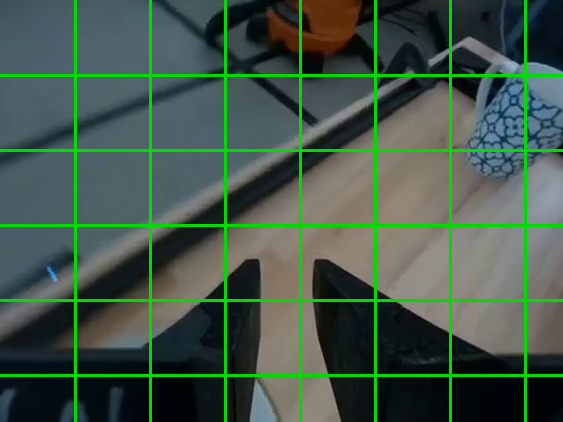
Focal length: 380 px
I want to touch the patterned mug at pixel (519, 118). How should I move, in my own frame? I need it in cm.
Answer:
right: 25.0 cm, up: 1.9 cm and forward: 29.0 cm
